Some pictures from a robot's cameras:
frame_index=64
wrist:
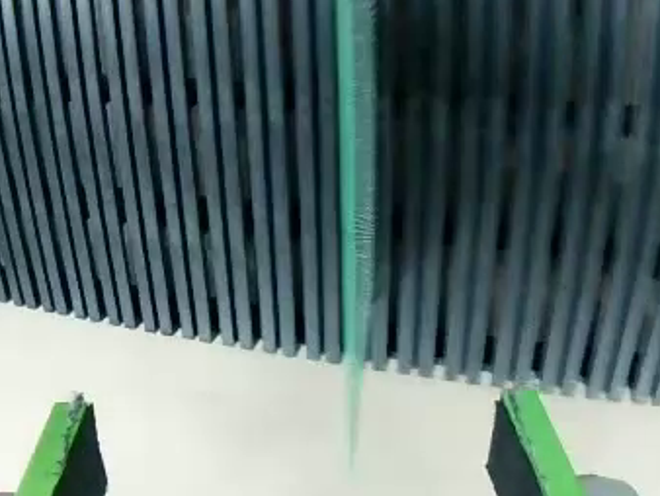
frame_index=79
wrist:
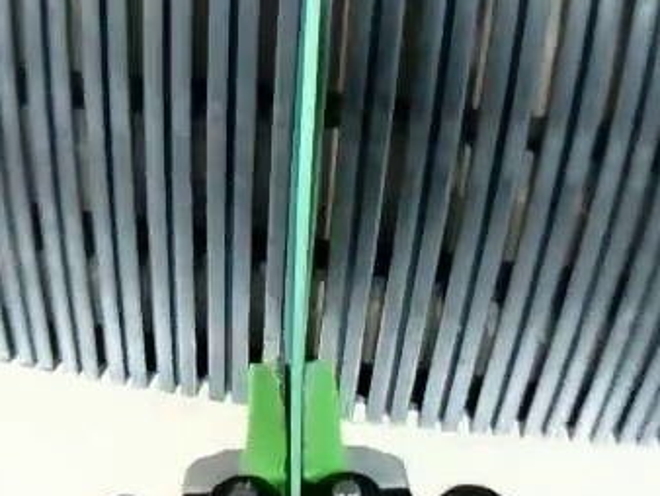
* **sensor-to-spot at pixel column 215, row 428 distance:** 0.222 m.
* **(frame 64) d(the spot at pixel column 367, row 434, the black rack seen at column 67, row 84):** 0.163 m.
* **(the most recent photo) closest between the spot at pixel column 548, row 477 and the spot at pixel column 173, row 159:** The spot at pixel column 173, row 159.
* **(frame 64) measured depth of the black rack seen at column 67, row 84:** 0.215 m.
